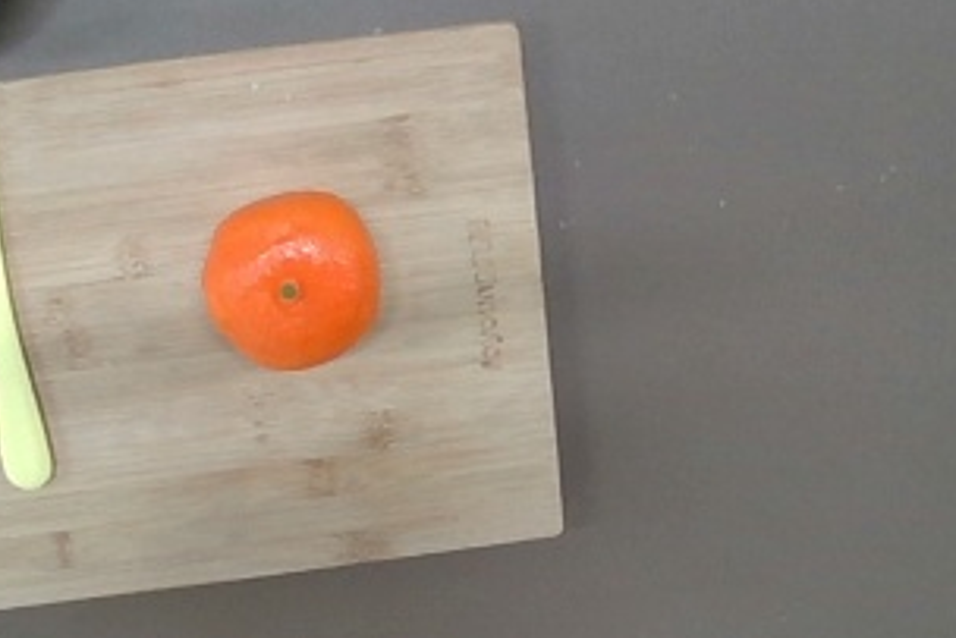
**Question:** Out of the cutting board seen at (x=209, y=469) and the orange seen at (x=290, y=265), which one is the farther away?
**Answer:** the cutting board

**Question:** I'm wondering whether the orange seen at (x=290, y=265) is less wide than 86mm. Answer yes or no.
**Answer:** yes

